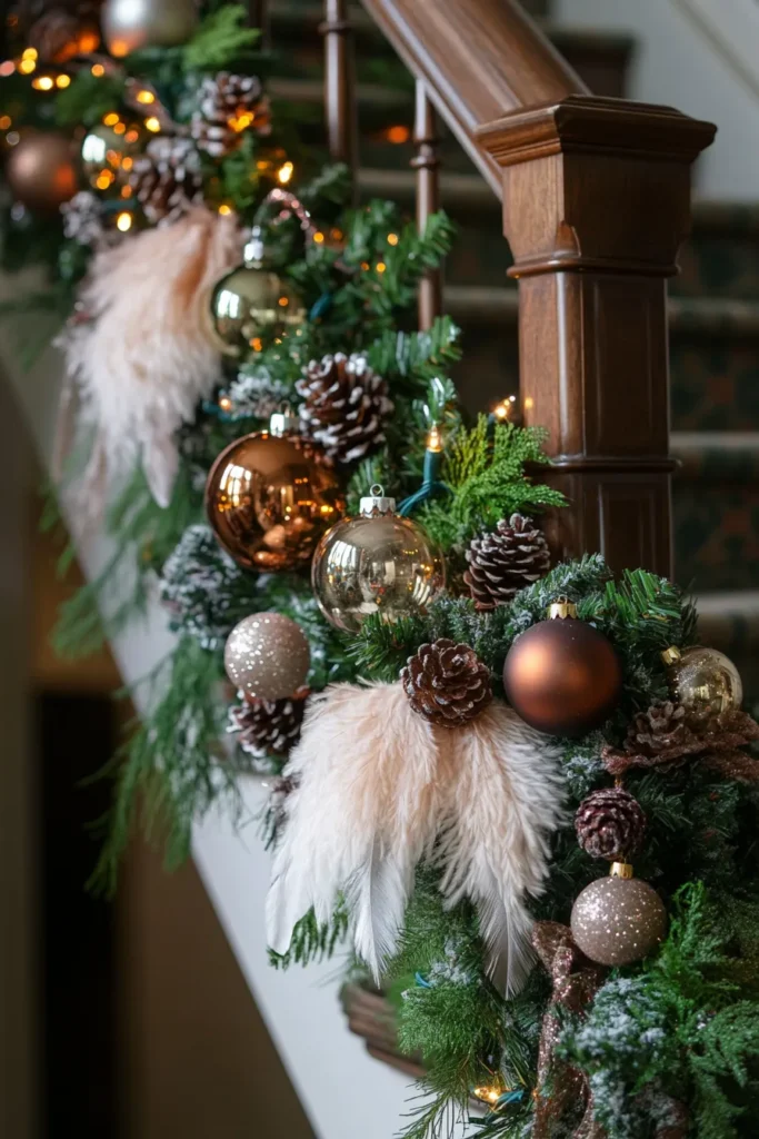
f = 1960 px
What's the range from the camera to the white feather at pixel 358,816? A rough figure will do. 1.1 m.
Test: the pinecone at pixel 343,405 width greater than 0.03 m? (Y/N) Y.
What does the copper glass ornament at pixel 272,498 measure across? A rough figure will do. 0.1 m.
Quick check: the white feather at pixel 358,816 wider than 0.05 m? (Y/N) Y.
